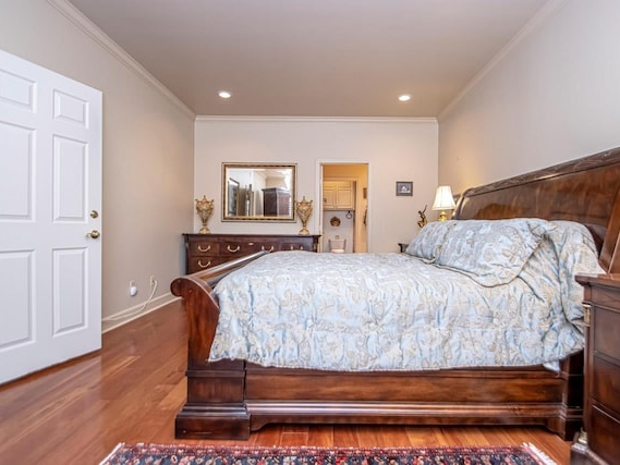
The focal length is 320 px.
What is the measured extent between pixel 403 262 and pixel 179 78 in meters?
3.18

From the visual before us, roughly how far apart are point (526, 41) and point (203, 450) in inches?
135

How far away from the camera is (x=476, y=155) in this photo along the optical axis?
3.36 meters

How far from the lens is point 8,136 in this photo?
1.94m

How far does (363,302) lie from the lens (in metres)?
1.37

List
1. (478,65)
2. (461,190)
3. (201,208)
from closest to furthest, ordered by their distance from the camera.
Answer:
1. (478,65)
2. (461,190)
3. (201,208)

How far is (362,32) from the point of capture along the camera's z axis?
258cm

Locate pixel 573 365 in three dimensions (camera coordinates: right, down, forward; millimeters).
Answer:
(1151, 580, 1353)

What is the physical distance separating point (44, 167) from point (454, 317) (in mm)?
2620

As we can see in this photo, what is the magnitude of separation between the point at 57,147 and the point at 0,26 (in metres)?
0.75

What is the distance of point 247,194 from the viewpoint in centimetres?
481

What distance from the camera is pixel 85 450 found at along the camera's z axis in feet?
4.34

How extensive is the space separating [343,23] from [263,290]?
2.23 meters

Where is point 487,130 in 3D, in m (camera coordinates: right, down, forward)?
(1.77, -1.02, 3.11)

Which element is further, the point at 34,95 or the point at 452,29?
the point at 452,29

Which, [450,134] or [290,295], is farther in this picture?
[450,134]

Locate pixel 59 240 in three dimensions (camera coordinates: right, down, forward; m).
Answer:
(-1.71, 0.05, 2.22)

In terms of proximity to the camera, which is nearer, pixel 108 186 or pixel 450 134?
pixel 108 186

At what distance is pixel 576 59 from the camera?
6.45ft

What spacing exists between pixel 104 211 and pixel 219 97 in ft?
6.62

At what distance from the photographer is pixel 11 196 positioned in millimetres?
1971

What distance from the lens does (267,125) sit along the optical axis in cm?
473

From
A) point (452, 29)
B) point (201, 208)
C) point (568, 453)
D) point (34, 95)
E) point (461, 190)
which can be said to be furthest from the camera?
point (201, 208)
